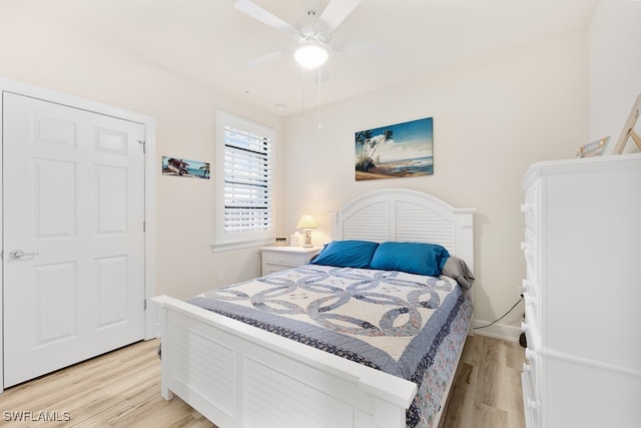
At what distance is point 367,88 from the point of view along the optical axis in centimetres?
335

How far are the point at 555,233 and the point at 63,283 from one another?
3130 mm

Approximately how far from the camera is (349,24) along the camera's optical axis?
2184 millimetres

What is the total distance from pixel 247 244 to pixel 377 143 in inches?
82.4

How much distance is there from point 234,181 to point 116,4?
1.95 m

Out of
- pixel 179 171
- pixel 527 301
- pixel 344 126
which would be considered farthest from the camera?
pixel 344 126

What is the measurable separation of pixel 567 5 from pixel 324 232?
121 inches

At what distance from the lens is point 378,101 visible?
11.1 feet

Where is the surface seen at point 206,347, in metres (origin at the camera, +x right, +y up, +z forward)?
(-0.63, -0.74, 1.56)

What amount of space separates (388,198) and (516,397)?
6.62 feet

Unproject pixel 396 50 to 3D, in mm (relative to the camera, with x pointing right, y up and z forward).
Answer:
(688, 1486, 2555)

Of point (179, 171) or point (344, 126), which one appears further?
point (344, 126)

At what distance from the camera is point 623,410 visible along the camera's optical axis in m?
0.91

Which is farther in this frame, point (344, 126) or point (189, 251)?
point (344, 126)

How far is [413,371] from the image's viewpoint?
114 cm

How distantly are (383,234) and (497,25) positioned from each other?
2.12 meters

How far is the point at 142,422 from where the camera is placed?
1600 millimetres

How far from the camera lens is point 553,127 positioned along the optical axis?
2447 mm

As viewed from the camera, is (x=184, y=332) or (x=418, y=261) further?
(x=418, y=261)

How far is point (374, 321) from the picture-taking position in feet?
4.88

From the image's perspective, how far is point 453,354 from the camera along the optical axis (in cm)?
165

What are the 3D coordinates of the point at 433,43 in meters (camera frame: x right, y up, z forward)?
(0.99, 1.49, 2.46)

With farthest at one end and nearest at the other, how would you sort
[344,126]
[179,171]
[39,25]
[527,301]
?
[344,126], [179,171], [39,25], [527,301]
